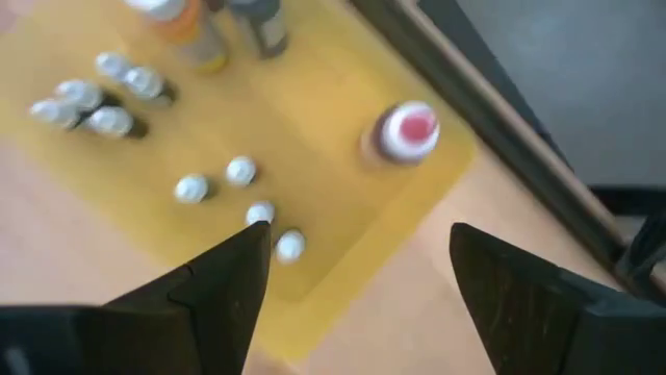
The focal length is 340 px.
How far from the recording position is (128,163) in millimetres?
258

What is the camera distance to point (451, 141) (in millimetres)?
272

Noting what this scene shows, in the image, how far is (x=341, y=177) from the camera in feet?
0.881

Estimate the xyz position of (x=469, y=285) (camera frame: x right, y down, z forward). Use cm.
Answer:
(3.8, 2.7, 9.4)

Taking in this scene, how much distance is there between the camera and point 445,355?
0.275 meters

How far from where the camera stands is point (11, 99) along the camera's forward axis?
252mm

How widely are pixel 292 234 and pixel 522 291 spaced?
184mm

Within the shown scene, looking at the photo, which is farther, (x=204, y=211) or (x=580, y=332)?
(x=204, y=211)

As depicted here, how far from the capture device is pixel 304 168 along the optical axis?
0.873 ft

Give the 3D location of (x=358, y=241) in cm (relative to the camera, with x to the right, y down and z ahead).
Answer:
(2.0, 4.1, 26.9)

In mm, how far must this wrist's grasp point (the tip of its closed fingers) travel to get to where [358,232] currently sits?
161

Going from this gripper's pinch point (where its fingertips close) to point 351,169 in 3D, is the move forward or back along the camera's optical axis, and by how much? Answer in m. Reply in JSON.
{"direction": "forward", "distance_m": 0.160}

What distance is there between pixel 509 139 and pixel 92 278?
344mm

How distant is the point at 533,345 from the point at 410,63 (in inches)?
9.47

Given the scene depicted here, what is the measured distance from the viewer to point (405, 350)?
0.273 metres

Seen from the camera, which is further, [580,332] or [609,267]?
[609,267]

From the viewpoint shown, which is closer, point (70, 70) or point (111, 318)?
point (111, 318)

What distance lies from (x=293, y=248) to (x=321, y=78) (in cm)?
13.3

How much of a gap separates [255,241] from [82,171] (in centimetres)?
24.2

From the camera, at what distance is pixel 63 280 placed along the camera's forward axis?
0.839 ft

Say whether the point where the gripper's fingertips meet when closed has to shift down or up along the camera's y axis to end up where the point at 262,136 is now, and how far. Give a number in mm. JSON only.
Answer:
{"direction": "up", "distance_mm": 59}

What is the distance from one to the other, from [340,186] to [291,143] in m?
0.052

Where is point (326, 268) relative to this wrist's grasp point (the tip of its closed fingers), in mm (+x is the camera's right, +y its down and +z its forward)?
(-17, 44, 159)

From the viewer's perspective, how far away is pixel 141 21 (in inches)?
10.12

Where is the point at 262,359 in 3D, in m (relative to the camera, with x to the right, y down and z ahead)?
(-0.056, 0.135, 0.266)
